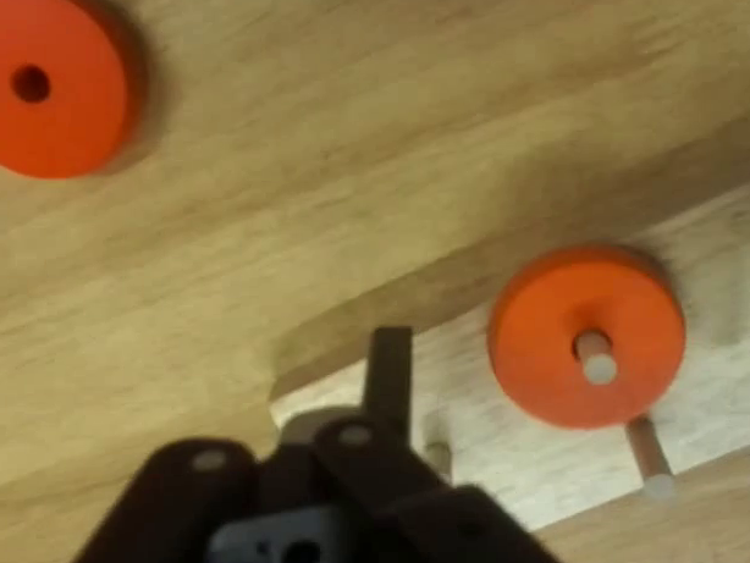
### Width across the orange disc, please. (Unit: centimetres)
3.8

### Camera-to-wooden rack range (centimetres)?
19.4

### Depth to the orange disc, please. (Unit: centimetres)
17.6

